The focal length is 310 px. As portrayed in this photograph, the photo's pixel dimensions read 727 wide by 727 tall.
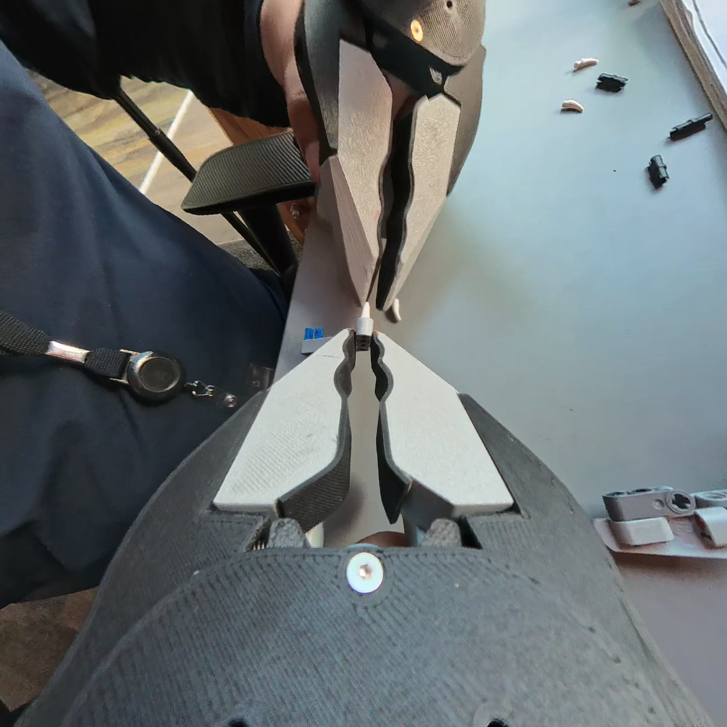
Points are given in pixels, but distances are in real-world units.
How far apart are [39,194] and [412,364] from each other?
24.1cm

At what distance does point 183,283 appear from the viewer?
0.764 feet

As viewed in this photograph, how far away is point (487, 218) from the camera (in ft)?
0.598

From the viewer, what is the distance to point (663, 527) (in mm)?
100

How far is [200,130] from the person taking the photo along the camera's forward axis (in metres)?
1.918

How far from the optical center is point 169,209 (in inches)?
66.67

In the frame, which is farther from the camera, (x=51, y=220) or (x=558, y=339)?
(x=51, y=220)

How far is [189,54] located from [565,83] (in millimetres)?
272

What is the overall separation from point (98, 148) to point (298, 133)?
3.228m

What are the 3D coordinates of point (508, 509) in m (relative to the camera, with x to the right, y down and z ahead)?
(0.031, 0.031, 0.064)

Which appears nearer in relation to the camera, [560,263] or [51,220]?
[560,263]

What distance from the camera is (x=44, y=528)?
175 millimetres

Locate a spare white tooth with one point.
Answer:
(394,311)

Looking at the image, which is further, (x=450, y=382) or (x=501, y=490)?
(x=450, y=382)

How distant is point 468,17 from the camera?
0.443ft

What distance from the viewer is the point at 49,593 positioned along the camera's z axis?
8.60 inches

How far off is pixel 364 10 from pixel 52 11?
10.70 inches

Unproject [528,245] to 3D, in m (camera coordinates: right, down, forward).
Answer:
(0.091, -0.065, 0.168)
